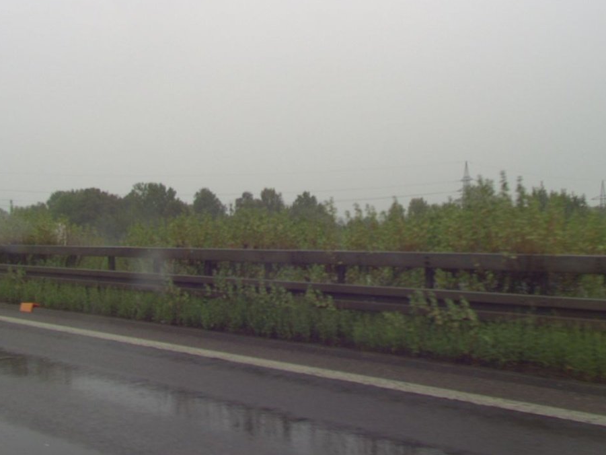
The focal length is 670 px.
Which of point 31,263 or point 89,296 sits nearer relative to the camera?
point 89,296

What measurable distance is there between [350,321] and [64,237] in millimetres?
7857

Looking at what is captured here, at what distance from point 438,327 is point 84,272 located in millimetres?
7127

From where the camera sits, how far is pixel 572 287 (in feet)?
24.6

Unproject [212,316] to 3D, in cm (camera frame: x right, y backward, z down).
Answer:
(-133, -973, 126)

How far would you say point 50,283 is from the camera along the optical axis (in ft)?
41.9

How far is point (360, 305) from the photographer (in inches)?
328

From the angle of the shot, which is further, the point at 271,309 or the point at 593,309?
the point at 271,309

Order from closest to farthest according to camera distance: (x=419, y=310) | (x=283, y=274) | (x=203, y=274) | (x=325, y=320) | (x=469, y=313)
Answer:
(x=469, y=313)
(x=419, y=310)
(x=325, y=320)
(x=283, y=274)
(x=203, y=274)

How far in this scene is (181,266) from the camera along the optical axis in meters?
11.2

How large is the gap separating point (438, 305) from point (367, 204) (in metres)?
1.72

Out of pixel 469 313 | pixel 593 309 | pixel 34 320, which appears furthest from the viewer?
pixel 34 320

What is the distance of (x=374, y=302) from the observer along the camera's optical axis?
8.27m

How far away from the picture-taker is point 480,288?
356 inches

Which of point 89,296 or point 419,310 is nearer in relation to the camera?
point 419,310

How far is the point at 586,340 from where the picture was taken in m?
6.59

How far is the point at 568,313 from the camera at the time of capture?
265 inches

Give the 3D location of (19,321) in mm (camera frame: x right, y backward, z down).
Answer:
(-4769, -11129, 1534)

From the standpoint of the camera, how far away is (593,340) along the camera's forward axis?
6482mm

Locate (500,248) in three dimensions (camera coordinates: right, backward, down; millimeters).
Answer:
(2364, -8164, 239)

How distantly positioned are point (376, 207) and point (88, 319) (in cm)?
550

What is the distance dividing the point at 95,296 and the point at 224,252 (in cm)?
242

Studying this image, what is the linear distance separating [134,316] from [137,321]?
13cm
